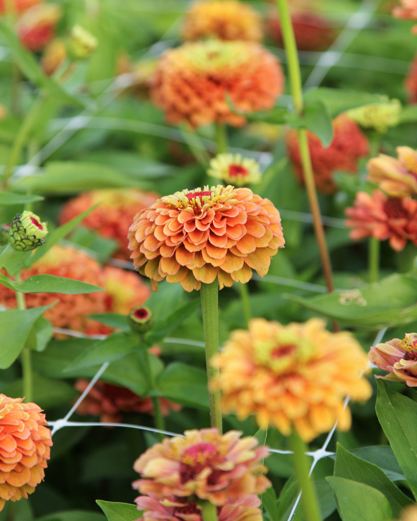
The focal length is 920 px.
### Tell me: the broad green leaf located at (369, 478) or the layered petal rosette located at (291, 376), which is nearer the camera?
the layered petal rosette

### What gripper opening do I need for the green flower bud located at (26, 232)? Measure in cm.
1.9cm

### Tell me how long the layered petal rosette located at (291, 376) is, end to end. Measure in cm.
5.9cm

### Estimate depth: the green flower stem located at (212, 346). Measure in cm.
43.9cm

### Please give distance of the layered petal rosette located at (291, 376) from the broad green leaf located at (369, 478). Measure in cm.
11.8cm

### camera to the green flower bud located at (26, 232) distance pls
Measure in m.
0.467m

